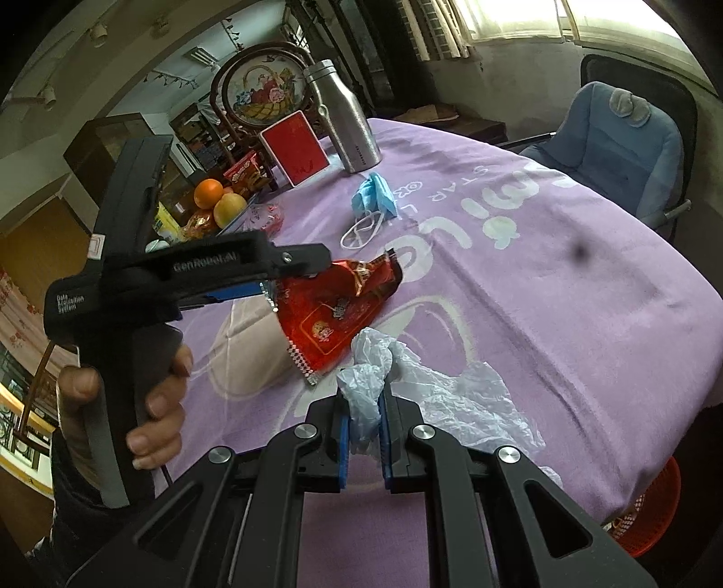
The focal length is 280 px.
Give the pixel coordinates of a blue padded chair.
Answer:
(624, 140)

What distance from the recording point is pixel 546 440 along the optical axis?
0.108 metres

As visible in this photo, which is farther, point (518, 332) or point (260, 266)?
point (518, 332)

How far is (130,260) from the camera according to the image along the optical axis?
8.5 cm

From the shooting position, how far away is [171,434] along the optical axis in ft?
0.395

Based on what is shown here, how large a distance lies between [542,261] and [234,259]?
20.5 centimetres

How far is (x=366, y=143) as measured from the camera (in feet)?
1.332

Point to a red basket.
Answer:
[651, 511]

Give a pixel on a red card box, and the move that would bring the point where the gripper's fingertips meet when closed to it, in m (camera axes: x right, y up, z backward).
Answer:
(296, 147), offset (-0.135, 0.362, -0.357)

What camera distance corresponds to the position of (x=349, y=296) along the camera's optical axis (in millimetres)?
209

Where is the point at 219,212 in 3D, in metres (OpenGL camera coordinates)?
(-0.302, 0.201, -0.506)

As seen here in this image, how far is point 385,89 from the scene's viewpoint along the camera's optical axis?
145.4cm

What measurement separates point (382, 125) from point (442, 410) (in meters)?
0.691

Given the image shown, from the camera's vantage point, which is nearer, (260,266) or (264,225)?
(260,266)

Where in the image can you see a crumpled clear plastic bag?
(429, 389)

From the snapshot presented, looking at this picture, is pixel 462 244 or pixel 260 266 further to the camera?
pixel 462 244

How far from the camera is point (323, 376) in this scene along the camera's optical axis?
202 millimetres

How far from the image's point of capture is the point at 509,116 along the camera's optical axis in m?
0.941

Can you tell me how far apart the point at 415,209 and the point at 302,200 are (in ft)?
0.808

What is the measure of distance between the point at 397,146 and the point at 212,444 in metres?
0.521

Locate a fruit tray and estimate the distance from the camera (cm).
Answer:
[217,206], 50.6 cm

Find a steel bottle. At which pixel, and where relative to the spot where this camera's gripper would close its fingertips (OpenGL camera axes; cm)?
[346, 118], offset (-2.8, 34.3, -24.3)

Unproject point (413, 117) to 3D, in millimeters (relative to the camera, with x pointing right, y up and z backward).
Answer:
(262, 991, -1185)
